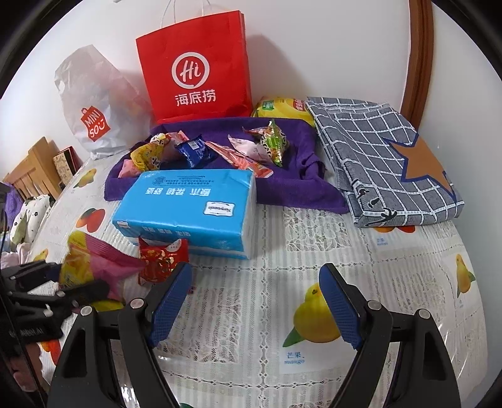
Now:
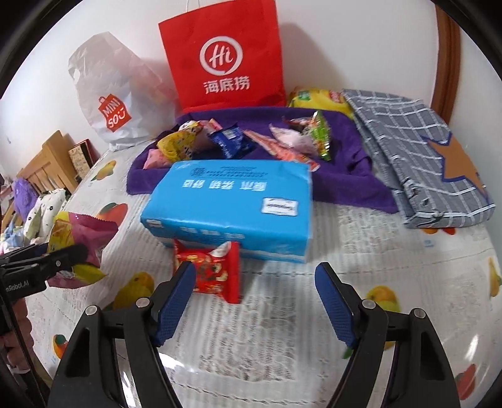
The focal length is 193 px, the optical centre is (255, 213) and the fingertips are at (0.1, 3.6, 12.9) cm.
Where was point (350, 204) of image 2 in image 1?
[298, 206]
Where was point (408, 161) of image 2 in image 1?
[363, 163]
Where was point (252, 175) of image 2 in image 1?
[200, 183]
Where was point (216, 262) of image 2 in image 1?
[170, 256]
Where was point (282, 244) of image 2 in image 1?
[220, 240]
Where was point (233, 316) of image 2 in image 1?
[186, 304]
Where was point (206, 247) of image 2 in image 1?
[163, 244]
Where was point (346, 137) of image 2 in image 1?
[301, 144]
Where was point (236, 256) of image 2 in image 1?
[186, 251]
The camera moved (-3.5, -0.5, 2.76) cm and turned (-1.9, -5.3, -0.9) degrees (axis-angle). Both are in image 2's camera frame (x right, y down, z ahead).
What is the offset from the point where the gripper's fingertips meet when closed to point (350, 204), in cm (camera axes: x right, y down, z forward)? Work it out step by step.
Same point in image 1: (298, 206)
Lens distortion: too large to triangulate
Depth by eye ≈ 20.9 cm
Right of the camera ≈ 11.2 cm
Down from the camera ≈ -1.1 cm
From the fingertips = (right, down, depth) - fingertips = (11.2, -1.1, 20.9) - (0.1, 3.6, 12.9) = (11.1, -4.7, 8.0) cm
Between the fingers? no
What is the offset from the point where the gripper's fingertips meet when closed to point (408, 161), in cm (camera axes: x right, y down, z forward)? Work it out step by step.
Same point in image 1: (363, 163)
Lens distortion: too large to triangulate
Depth by eye ≈ 19.5 cm
Right of the camera ≈ 20.9 cm
Down from the camera ≈ -7.1 cm
From the fingertips = (right, down, depth) - fingertips = (20.9, -7.1, 19.5) - (0.1, 3.6, 12.9) = (20.8, -10.7, 6.6) cm
Between the fingers? no
